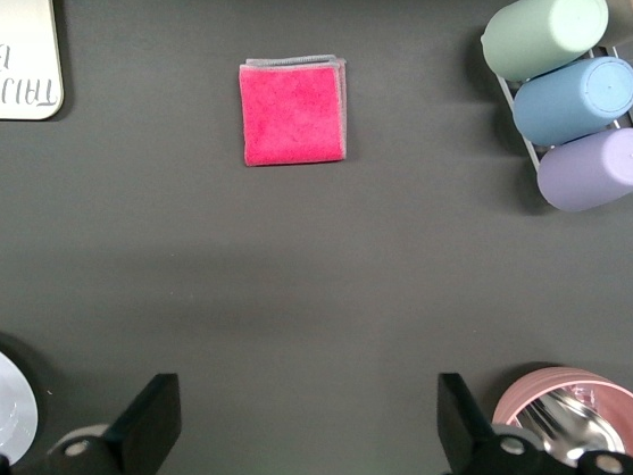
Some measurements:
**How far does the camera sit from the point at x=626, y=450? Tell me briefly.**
Close to 56.3 centimetres.

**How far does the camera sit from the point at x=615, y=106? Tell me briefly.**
Close to 37.8 centimetres.

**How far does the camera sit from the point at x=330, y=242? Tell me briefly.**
Close to 56.7 centimetres.

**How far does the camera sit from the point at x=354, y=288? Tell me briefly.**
Close to 58.0 centimetres.

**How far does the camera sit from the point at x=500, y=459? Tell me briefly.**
Close to 9.9 centimetres.

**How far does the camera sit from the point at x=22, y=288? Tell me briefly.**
Close to 59.6 centimetres.

